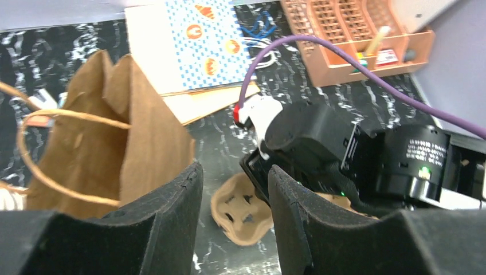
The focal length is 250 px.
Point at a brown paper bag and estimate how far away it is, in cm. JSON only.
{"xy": [110, 160], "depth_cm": 35.6}
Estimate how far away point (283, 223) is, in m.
0.10
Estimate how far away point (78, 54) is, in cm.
59.3
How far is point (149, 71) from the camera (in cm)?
57.4
